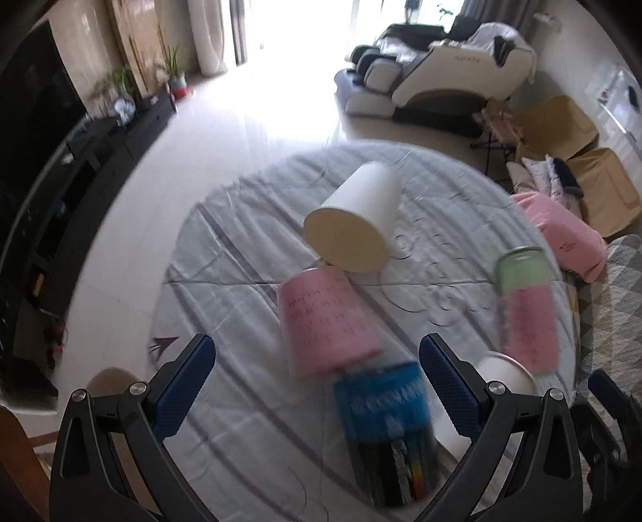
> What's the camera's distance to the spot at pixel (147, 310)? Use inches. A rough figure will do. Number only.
34
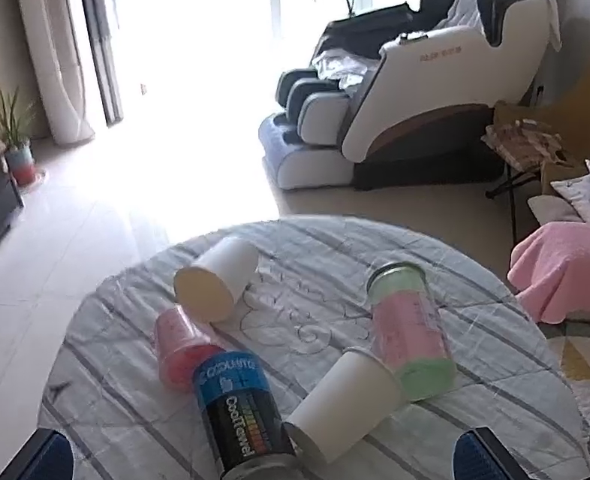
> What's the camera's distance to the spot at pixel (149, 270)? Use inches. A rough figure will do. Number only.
22
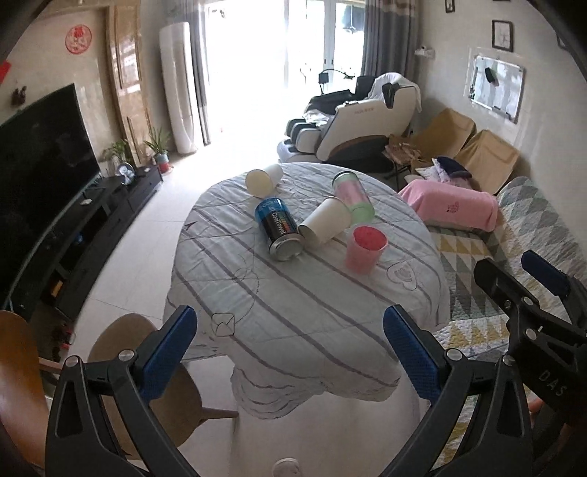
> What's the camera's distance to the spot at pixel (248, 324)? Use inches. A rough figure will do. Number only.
12
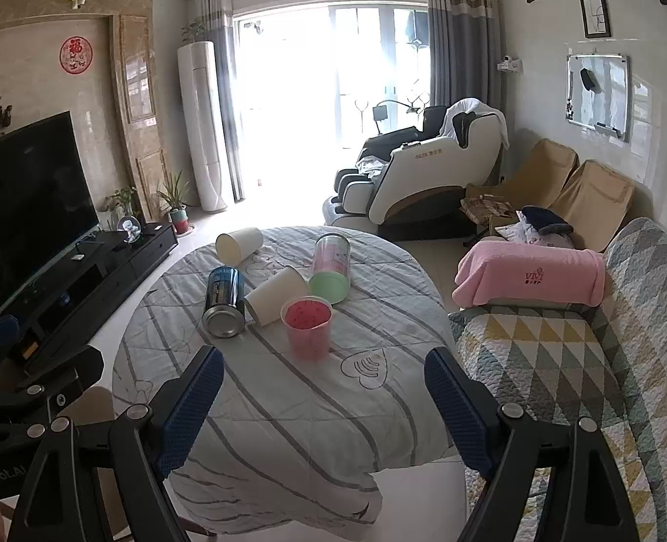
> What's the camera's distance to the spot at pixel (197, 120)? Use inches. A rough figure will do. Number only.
91
